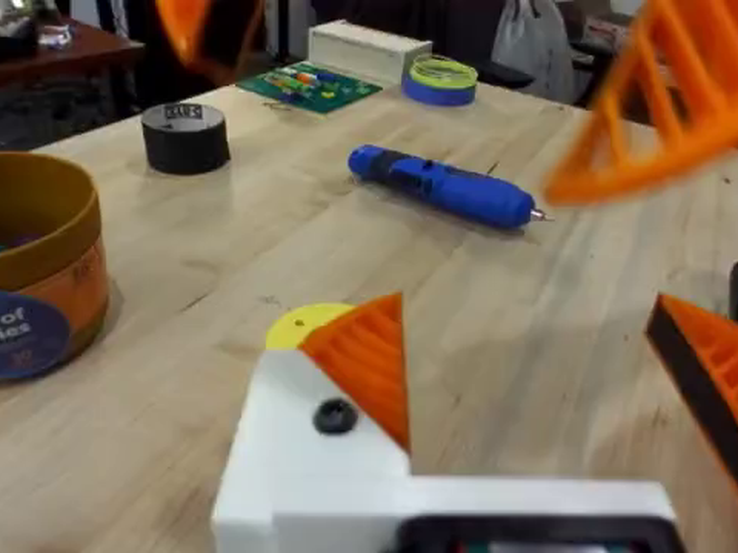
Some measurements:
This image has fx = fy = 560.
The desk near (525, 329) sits 17in from the camera.
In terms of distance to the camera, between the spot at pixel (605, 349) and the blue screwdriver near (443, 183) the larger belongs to the blue screwdriver near (443, 183).
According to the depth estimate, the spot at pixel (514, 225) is 22in from the camera.
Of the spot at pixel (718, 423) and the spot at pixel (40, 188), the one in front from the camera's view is the spot at pixel (718, 423).
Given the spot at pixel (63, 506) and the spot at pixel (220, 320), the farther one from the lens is the spot at pixel (220, 320).
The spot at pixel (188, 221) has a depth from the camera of 21in.
